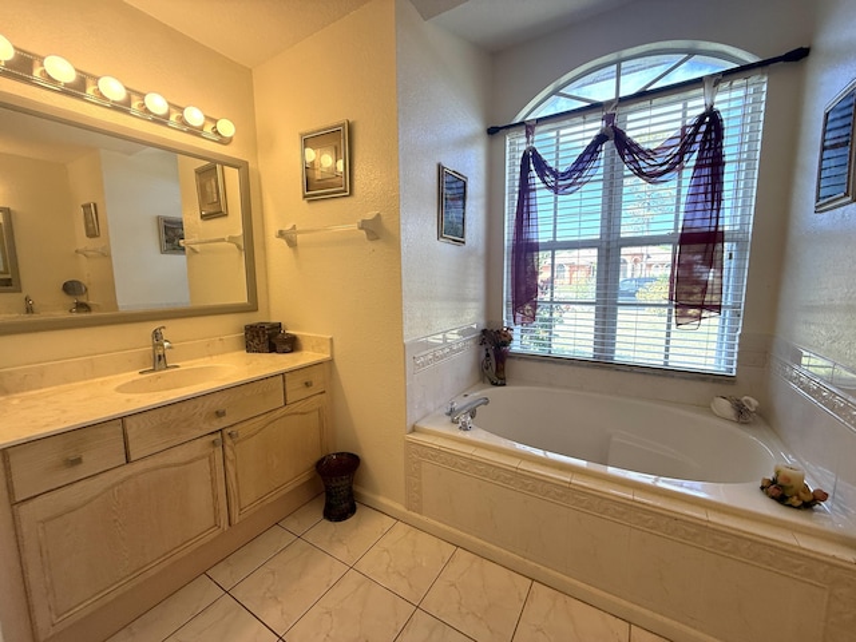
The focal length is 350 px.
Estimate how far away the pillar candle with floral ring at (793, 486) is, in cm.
112.5
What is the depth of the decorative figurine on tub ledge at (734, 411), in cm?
172.2
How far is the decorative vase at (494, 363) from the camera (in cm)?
236.9
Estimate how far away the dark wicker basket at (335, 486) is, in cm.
177.5
